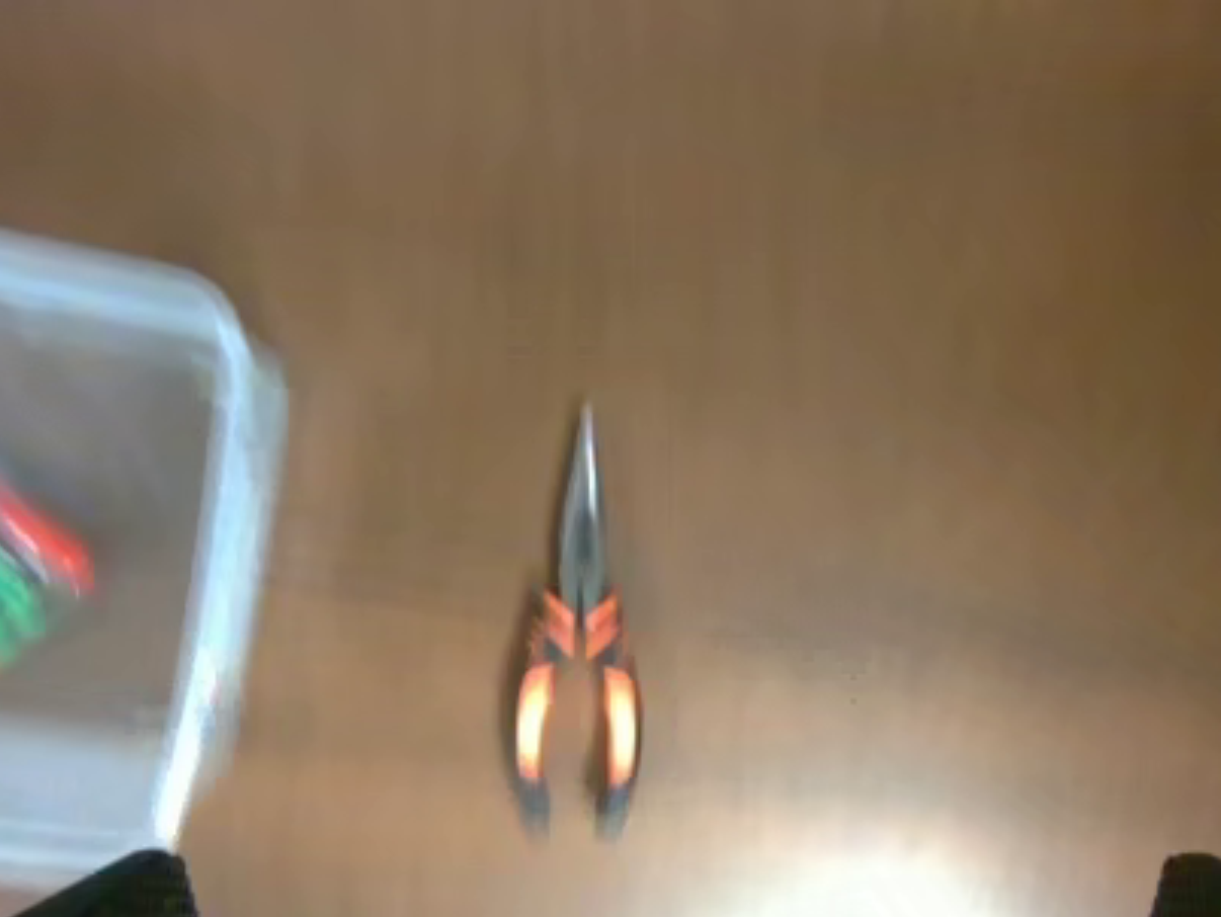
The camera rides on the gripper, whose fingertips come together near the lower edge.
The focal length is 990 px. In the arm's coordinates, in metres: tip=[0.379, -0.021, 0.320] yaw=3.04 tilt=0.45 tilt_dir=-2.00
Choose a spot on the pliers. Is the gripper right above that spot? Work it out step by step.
Pliers: at (578, 620)
Spot straight below the gripper: (557, 623)
Gap right in the image ≈ 0.009 m
Gap up in the image ≈ 0.001 m
Image right, in the arm's axes = (cos(yaw), sin(yaw)) = (cos(3.04), sin(3.04)) = (-0.995, 0.101)
Image up, in the arm's axes = (-sin(yaw), cos(yaw)) = (-0.101, -0.995)
Move = gap right · image right + gap up · image up = 0.009 · (-0.995, 0.101) + 0.001 · (-0.101, -0.995) = (-0.009, 0.000) m
Goal = tip + move = (0.379, -0.021) + (-0.009, 0.000) = (0.370, -0.021) m
Distance to move = √((-0.009)² + 0.000²) = 0.009 m
Lined up (within 0.02 m)? 0.009 < 0.02, so yes
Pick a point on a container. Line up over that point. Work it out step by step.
Container: at (80, 347)
Spot straight below the gripper: (557, 623)
Gap right in the image ≈ -0.187 m
Gap up in the image ≈ 0.110 m
Image right, in the arm's axes = (cos(yaw), sin(yaw)) = (cos(3.04), sin(3.04)) = (-0.995, 0.101)
Image up, in the arm's axes = (-sin(yaw), cos(yaw)) = (-0.101, -0.995)
Move = gap right · image right + gap up · image up = -0.187 · (-0.995, 0.101) + 0.110 · (-0.101, -0.995) = (0.175, -0.128) m
Goal = tip + move = (0.379, -0.021) + (0.175, -0.128) = (0.554, -0.149) m
Distance to move = √(0.175² + (-0.128)²) = 0.217 m
Lined up to begin with (within 0.02 m)? 0.217 ≥ 0.02, so no
